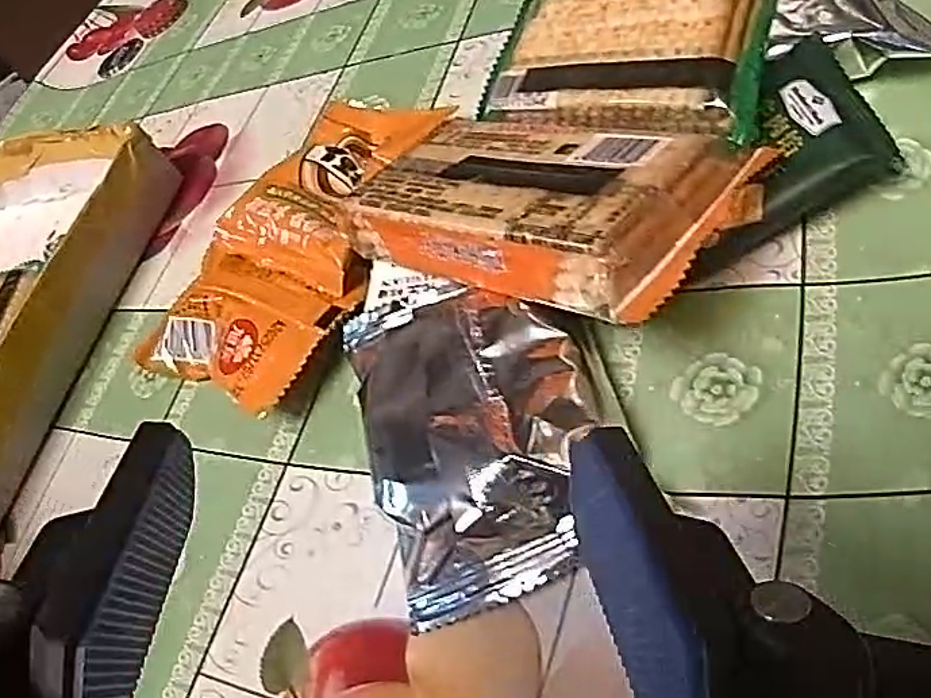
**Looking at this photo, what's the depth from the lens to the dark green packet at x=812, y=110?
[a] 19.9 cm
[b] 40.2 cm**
[a] 19.9 cm

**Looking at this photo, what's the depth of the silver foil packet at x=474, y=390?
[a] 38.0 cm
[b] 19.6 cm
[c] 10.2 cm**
[b] 19.6 cm

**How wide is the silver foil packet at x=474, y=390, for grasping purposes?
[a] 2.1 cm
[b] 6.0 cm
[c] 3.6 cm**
[b] 6.0 cm

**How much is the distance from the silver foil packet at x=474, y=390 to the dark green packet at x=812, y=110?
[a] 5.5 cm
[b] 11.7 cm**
[b] 11.7 cm

